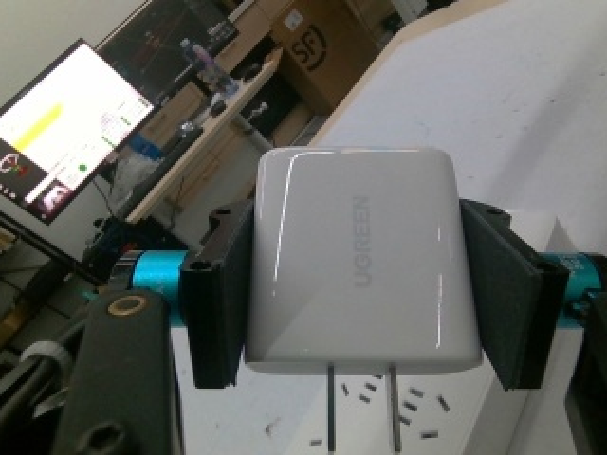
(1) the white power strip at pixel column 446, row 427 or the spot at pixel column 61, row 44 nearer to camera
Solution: the white power strip at pixel column 446, row 427
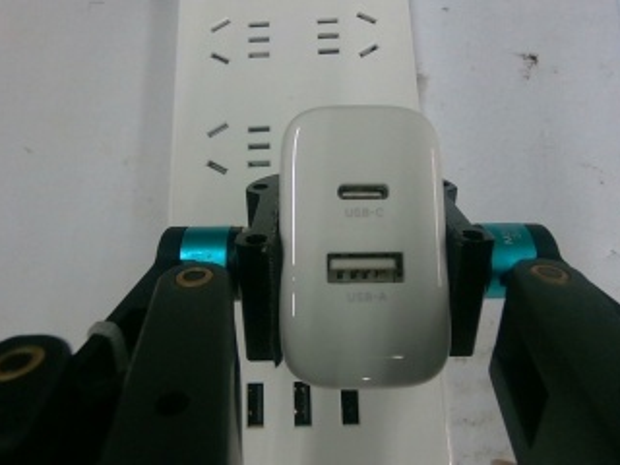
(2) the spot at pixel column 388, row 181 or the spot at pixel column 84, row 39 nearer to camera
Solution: the spot at pixel column 388, row 181
